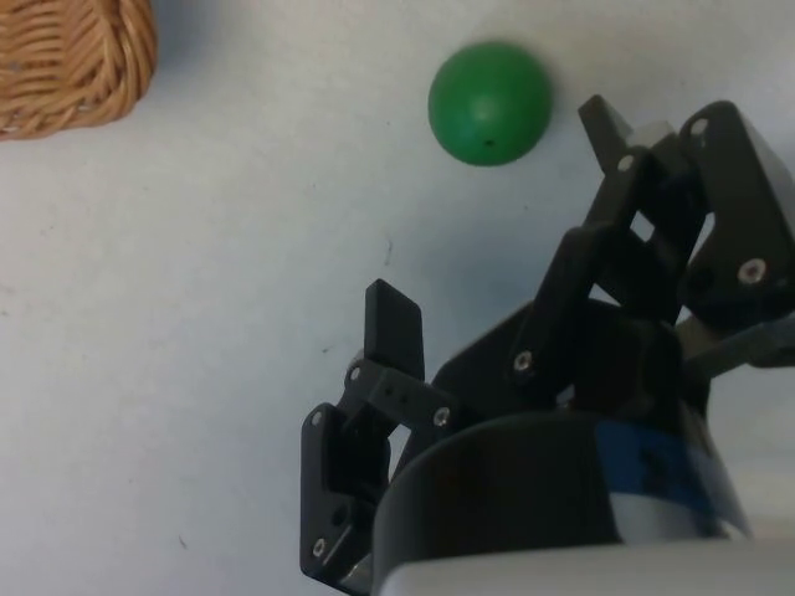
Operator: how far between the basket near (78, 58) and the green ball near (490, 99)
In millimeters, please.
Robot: About 131 millimeters, straight-line.
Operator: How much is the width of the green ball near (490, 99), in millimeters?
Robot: It measures about 44 millimeters.
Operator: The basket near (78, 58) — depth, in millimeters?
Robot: I'd estimate 232 millimeters.
